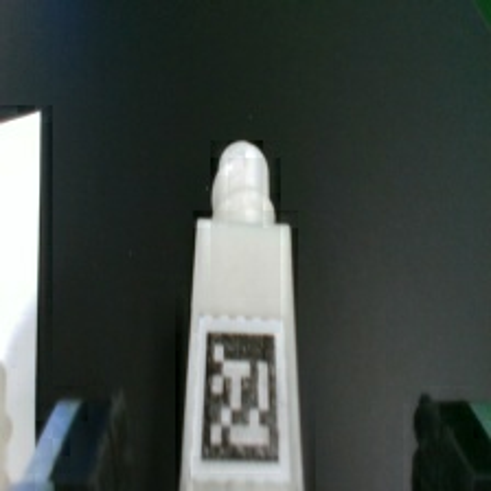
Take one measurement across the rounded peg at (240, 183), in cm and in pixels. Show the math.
Physical size ≈ 2.1 cm
Edges: (213, 183), (268, 183)
Apparent size = 268 − 213 = 55 px
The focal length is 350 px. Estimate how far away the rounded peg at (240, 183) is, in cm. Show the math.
Depth = focal length × physical size ÷ apparent size = 350 × 2.1 ÷ 55 = 13.4 cm
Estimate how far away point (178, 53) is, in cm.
18.6
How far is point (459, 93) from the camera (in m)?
0.187
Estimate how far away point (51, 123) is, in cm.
16.4
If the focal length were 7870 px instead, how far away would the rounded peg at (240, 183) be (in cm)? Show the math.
Depth = focal length × physical size ÷ apparent size = 7870 × 2.1 ÷ 55 = 300.5 cm
